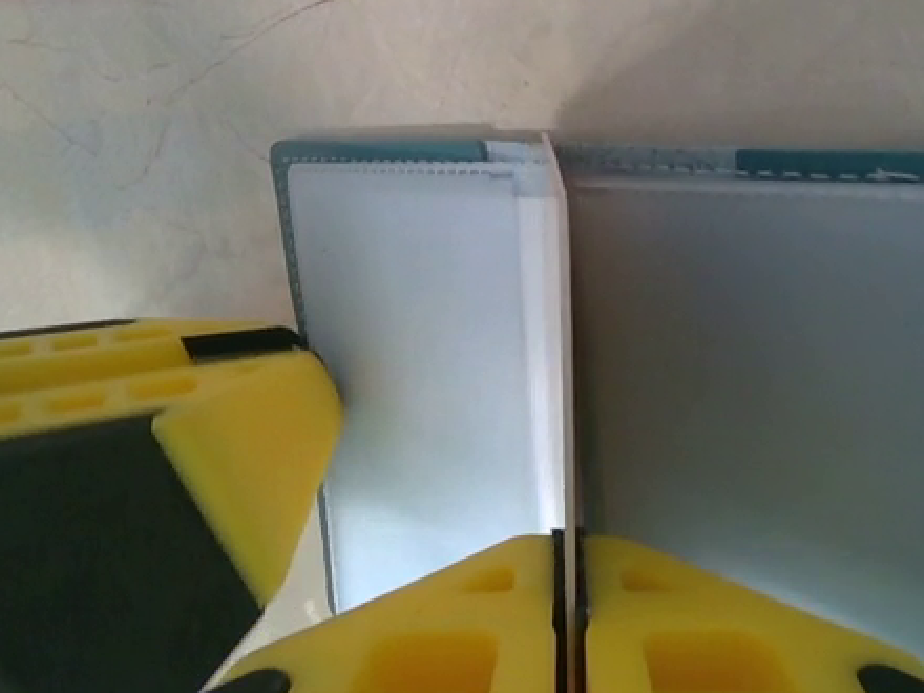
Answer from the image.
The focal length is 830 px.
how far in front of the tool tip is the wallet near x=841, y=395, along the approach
Approx. 14 millimetres.
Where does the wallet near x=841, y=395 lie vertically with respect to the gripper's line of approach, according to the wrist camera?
Move 15 millimetres up.
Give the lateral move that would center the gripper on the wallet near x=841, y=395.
32 millimetres right, roughly.
